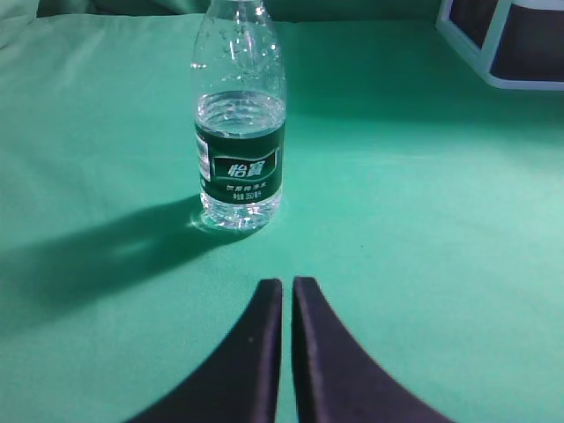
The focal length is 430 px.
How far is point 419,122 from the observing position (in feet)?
1.501

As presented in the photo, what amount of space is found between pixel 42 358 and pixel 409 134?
1.175ft

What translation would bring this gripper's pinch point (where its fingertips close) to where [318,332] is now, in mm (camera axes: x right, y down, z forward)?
(5, -4, -33)

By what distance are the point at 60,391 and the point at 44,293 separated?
69 millimetres

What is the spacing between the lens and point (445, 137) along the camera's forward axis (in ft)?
1.426

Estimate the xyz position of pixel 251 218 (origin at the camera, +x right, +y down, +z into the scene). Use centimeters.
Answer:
(-2.2, 1.6, 31.1)

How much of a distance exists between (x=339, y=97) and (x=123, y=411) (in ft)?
1.246

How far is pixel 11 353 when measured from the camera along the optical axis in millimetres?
238

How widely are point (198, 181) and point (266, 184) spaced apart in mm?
92

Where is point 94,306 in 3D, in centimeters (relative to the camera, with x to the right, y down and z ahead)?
(-11.3, 6.6, 26.4)

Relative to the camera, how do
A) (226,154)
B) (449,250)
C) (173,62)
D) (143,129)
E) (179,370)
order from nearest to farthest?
(179,370) → (226,154) → (449,250) → (143,129) → (173,62)

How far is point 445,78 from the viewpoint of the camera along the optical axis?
54.3 cm

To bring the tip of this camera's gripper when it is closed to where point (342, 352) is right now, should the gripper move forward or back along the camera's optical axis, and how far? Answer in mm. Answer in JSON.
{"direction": "back", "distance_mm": 40}

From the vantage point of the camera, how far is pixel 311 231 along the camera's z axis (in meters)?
0.322

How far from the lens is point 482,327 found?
10.38 inches

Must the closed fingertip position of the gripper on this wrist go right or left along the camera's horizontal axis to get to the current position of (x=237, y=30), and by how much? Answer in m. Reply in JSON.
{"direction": "left", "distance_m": 0.026}

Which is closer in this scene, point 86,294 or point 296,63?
point 86,294

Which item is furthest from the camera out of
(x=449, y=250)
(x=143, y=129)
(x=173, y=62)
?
(x=173, y=62)

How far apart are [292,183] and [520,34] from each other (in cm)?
34.2

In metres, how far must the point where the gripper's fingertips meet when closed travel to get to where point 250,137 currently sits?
0.159

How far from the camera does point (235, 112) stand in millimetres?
257

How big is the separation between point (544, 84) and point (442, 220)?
31.1 centimetres

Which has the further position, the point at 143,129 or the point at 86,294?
the point at 143,129

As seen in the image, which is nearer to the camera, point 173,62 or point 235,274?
point 235,274

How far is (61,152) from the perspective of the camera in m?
0.387

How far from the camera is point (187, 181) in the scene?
36.2 cm

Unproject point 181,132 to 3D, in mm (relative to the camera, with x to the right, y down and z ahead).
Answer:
(-98, -62, 421)
